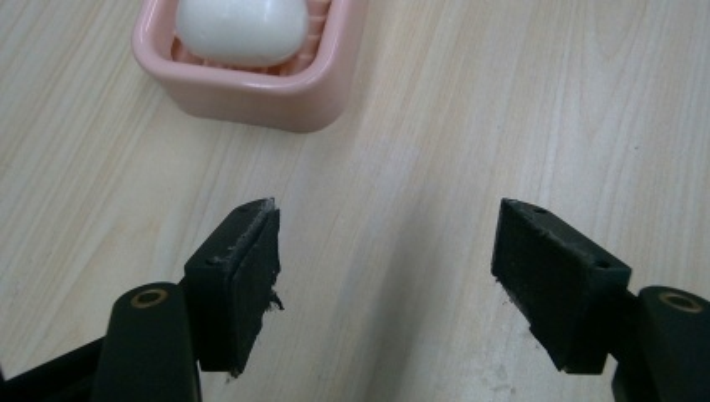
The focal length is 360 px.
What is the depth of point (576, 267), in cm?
6.9
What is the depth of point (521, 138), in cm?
16.0
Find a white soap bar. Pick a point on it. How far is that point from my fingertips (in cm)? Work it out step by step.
Where the fingertips would meet: at (386, 225), depth ≈ 11.4 cm
White soap bar: at (240, 32), depth ≈ 13.1 cm
Forward = object depth − fingertip depth = 13.1 − 11.4 = 1.7 cm
Right of the fingertips ≈ -5.1 cm
Down from the fingertips ≈ -6.8 cm
Distance = √(forward² + right² + down²) = √(1.7² + (-5.1)² + (-6.8)²) = 8.7 cm
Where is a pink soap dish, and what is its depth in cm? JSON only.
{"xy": [287, 96], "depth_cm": 13.8}
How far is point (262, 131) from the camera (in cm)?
16.6
